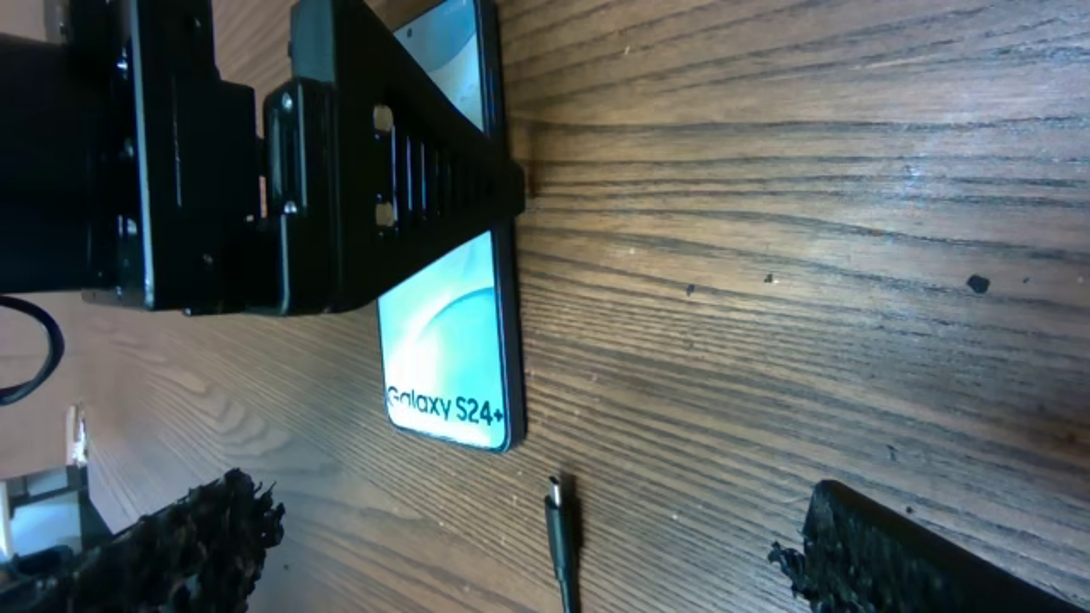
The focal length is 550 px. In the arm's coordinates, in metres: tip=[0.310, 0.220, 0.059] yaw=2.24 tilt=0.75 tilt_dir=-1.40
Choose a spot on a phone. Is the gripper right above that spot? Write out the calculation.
Phone: at (448, 314)
Where the gripper would land: (704, 415)
Offset right in the picture: about -0.095 m
Offset up in the picture: about 0.020 m
Picture right, in the arm's axes = (cos(yaw), sin(yaw)) = (cos(2.24), sin(2.24)) = (-0.620, 0.784)
Picture up, in the arm's axes = (-sin(yaw), cos(yaw)) = (-0.784, -0.620)
Move = offset right * picture right + offset up * picture up = -0.095 * (-0.620, 0.784) + 0.020 * (-0.784, -0.620) = (0.043, -0.087) m
Goal = tip + move = (0.310, 0.220) + (0.043, -0.087) = (0.353, 0.133) m
Distance to move = sqrt(0.043^2 + (-0.087)^2) = 0.097 m
Lined up (within 0.02 m)? 0.097 >= 0.02, so no
